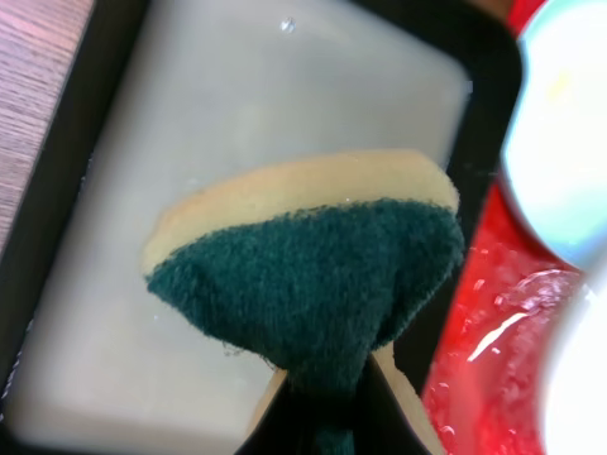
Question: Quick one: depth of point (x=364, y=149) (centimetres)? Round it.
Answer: 22 centimetres

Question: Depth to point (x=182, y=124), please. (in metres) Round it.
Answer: 0.20 metres

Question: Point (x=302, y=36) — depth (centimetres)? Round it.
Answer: 21 centimetres

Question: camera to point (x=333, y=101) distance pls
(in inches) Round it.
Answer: 9 inches

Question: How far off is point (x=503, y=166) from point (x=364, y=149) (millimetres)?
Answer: 84 millimetres

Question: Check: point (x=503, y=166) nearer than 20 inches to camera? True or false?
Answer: true

